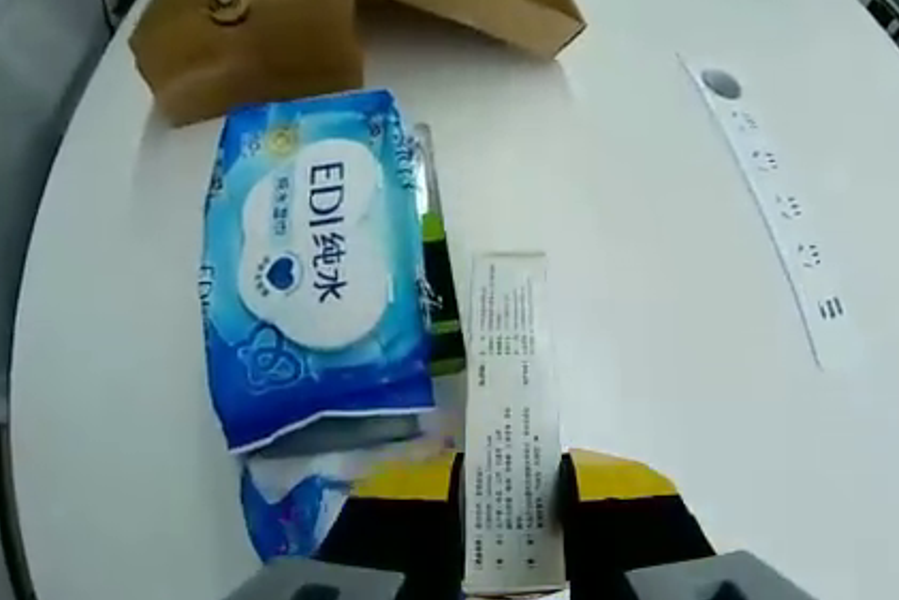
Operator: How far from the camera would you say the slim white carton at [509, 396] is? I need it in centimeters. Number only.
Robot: 12.8
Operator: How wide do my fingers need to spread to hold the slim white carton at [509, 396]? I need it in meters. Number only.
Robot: 0.026
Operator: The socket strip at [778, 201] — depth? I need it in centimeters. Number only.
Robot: 29.6
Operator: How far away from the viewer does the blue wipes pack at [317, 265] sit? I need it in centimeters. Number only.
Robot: 18.9
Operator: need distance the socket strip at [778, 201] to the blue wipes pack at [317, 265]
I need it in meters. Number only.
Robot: 0.310
